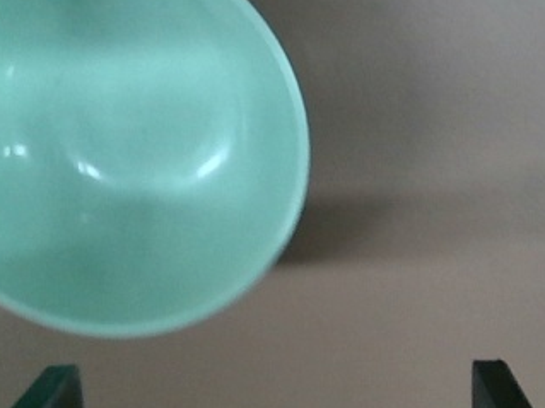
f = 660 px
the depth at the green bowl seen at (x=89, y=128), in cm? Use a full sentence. The green bowl seen at (x=89, y=128) sits 26.2 cm from the camera.
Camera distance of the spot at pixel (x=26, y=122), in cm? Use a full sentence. The spot at pixel (x=26, y=122) lies at roughly 25.9 cm from the camera.
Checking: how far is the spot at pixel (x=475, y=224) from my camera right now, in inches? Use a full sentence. From the lens, the spot at pixel (x=475, y=224) is about 10.4 in away.
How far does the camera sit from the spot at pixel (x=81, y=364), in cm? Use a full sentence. In camera coordinates, the spot at pixel (x=81, y=364) has a depth of 31.3 cm.
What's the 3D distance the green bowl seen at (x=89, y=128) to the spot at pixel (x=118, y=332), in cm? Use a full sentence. As the crow flies, the green bowl seen at (x=89, y=128) to the spot at pixel (x=118, y=332) is 7.9 cm.
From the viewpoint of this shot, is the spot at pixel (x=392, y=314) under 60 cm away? Yes
